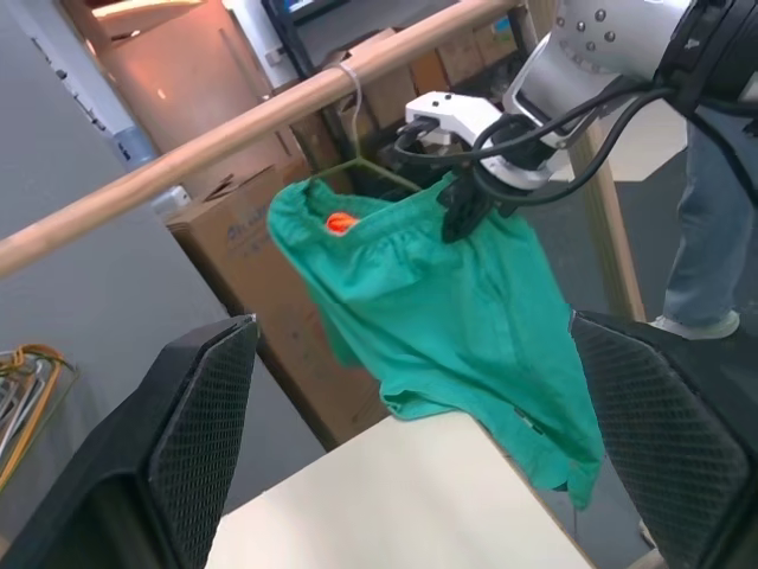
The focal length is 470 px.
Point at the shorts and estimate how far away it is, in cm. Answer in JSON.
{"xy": [456, 321], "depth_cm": 45.4}
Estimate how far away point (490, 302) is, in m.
0.433
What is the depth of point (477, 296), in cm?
43.5
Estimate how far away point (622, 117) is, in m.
0.282
